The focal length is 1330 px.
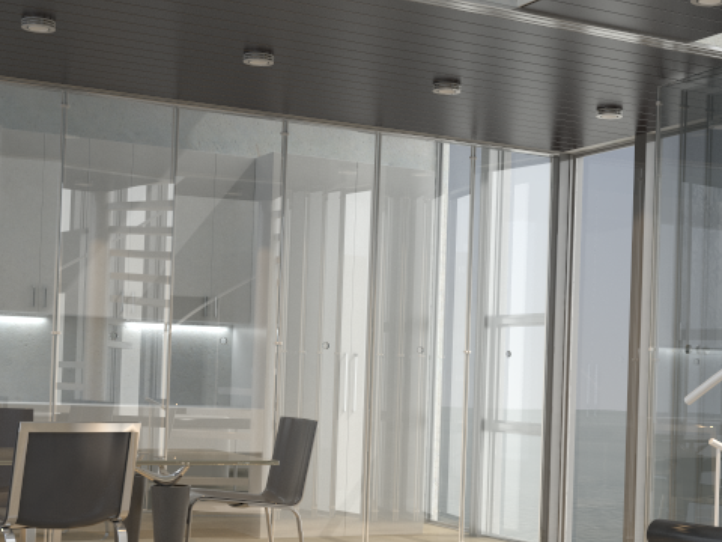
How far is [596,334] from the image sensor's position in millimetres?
8721

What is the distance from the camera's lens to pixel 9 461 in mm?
5543

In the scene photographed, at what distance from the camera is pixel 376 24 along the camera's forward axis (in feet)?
19.6

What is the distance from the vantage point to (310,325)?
814cm

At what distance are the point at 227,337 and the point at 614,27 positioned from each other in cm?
314

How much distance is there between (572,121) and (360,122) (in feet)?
4.25

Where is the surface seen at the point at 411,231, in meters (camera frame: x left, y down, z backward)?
(-0.32, -0.25, -8.52)

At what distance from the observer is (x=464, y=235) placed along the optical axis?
8.66m

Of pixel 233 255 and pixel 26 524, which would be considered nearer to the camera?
pixel 26 524

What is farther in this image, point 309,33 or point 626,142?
point 626,142

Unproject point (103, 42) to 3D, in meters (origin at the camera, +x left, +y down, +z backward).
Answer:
(1.23, -1.09, -6.52)

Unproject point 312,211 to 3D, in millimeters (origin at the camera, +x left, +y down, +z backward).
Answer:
(296, -359, -8190)

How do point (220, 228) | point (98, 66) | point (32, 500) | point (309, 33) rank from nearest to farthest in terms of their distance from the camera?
point (32, 500), point (309, 33), point (98, 66), point (220, 228)

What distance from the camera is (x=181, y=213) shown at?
25.8ft

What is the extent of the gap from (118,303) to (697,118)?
3.35m

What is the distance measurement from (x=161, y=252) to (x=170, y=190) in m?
0.36

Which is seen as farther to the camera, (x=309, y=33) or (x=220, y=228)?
(x=220, y=228)

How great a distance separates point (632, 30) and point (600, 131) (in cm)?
235

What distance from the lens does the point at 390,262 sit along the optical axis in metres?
8.45

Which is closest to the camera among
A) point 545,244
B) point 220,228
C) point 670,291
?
point 670,291

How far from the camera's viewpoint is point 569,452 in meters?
8.89

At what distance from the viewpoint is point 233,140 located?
8.00m

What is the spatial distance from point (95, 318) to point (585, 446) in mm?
3324
